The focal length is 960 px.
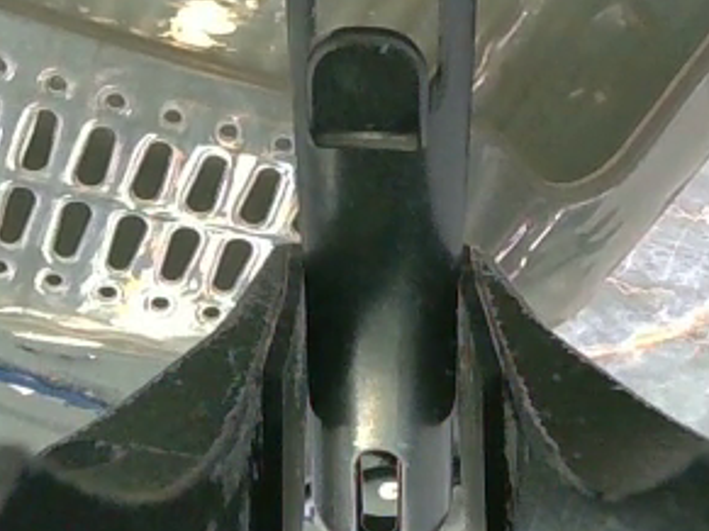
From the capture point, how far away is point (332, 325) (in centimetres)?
12.8

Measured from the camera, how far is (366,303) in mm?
124

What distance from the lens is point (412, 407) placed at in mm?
135

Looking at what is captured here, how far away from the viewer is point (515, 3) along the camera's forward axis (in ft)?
0.742

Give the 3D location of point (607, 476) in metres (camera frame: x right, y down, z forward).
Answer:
(0.018, 0.015, 0.070)

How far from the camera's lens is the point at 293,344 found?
0.376 ft

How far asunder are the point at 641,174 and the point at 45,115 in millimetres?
103

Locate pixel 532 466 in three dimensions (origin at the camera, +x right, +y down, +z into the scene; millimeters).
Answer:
(14, 15, 74)

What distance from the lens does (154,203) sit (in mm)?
174

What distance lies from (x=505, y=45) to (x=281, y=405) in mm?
157

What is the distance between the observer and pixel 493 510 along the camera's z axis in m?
0.097

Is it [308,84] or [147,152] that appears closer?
[308,84]

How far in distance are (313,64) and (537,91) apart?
0.453 ft

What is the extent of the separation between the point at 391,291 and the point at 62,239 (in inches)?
3.12

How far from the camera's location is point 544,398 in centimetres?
9.1

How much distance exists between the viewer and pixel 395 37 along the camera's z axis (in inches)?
3.84

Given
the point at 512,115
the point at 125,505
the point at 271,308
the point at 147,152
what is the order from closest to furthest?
the point at 125,505 < the point at 271,308 < the point at 147,152 < the point at 512,115

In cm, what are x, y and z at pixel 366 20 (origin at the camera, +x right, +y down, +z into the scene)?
(0.1, -2.6, 9.8)

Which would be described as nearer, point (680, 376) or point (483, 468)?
point (483, 468)

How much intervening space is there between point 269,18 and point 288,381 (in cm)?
13.9

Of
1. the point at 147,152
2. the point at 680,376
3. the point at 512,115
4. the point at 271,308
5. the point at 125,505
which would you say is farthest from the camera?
the point at 680,376

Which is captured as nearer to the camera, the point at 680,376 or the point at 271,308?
the point at 271,308

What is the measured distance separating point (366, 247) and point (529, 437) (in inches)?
1.71
